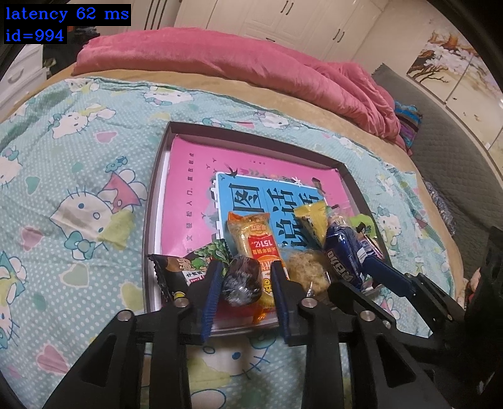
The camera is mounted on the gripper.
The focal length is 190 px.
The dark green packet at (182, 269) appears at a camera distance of 5.0 inches.
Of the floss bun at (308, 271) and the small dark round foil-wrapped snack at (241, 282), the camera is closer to the small dark round foil-wrapped snack.
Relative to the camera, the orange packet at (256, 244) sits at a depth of 6.6 inches.
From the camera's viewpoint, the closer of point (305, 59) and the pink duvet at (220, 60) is the pink duvet at (220, 60).
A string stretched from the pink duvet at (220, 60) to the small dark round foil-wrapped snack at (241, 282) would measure 21.1 inches.
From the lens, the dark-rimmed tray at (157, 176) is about 6.8 inches away.
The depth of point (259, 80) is 18.2 inches.
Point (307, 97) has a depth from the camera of 21.9 inches.
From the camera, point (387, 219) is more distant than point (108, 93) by 3.6 inches.
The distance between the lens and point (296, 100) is 20.4 inches.
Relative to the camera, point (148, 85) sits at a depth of 11.3 inches.
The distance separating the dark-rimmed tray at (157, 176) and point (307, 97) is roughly 24.0 inches.
